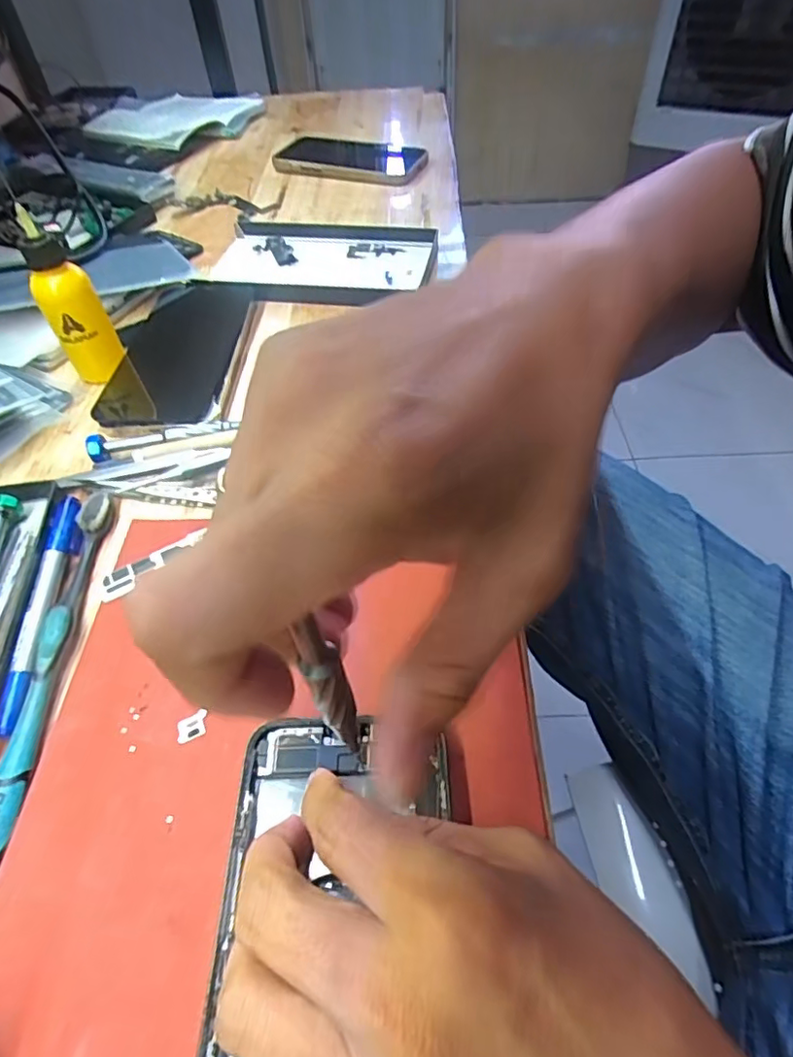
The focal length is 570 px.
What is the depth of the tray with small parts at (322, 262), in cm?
48.1
